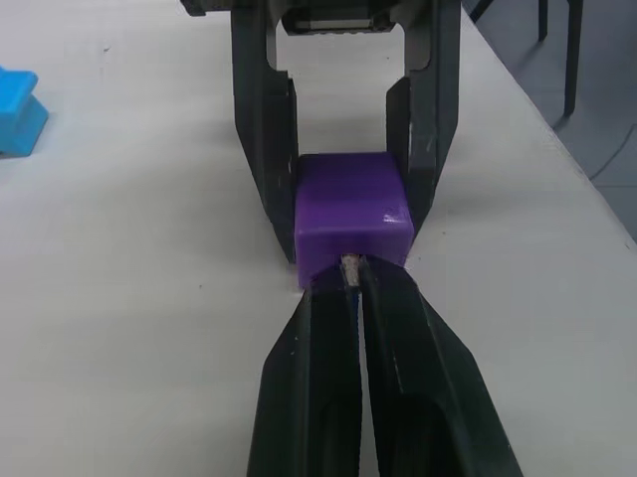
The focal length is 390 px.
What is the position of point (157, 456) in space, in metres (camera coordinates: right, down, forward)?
(-0.038, 0.052, 0.092)

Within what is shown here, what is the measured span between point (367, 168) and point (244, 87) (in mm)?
39

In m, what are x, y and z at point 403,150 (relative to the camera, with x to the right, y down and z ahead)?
(0.023, -0.023, 0.105)

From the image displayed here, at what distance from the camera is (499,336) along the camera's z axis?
0.10m

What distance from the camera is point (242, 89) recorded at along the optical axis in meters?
0.10

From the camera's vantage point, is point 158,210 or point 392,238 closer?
point 392,238

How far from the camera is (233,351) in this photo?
10.6cm

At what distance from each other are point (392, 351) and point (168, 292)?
0.08 metres

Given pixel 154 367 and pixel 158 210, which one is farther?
pixel 158 210

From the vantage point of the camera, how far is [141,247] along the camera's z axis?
0.13 metres

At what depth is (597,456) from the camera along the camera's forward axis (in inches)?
3.47

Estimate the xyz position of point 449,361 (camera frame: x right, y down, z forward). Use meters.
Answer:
(0.021, 0.020, 0.063)

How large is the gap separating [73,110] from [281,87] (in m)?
0.13

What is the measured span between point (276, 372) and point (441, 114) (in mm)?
75

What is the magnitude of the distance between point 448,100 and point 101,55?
19.5cm

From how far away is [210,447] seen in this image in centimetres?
9.2

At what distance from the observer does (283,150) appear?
0.340 feet

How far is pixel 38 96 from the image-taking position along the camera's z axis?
0.19 meters

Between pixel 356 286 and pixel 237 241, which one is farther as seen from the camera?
pixel 237 241

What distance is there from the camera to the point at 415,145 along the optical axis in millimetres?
101
